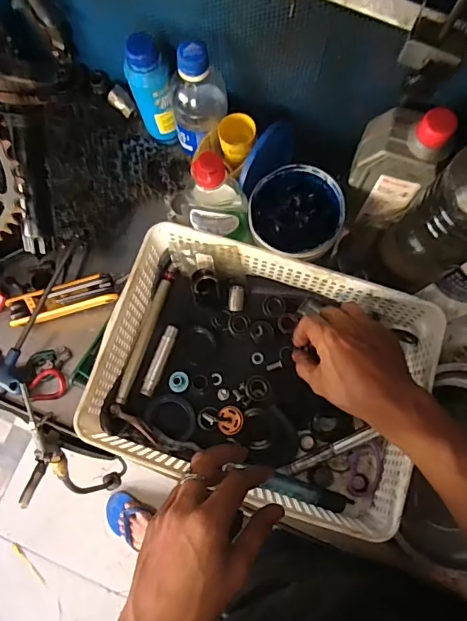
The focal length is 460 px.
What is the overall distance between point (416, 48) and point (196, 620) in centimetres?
44.2

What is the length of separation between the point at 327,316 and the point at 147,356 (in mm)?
211

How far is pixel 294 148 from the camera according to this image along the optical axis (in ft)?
1.897

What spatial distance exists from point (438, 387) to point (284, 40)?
1.353ft

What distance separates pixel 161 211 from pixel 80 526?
1081 mm

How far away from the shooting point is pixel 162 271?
21.75 inches

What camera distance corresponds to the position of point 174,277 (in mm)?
556

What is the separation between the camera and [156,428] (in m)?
0.509

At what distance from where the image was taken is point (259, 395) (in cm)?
52.7

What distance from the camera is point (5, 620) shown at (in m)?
1.200

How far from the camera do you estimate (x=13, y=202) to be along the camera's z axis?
0.339 meters

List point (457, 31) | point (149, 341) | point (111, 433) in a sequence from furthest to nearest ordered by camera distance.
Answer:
point (149, 341) → point (111, 433) → point (457, 31)

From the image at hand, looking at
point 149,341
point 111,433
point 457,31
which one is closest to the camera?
point 457,31

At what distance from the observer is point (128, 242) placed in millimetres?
600

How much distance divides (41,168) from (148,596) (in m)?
0.328

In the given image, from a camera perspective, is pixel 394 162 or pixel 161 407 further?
pixel 161 407

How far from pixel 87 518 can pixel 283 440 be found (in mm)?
1036

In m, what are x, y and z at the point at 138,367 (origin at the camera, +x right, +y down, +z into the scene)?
(-0.111, 0.067, 0.532)

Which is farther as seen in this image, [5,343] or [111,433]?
[5,343]

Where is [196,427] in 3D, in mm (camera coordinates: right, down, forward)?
(-42, 133, 515)

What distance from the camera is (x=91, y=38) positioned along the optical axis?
0.558 m

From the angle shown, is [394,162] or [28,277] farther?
[28,277]

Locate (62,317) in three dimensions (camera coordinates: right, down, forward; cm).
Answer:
(-21.0, 1.0, 56.6)
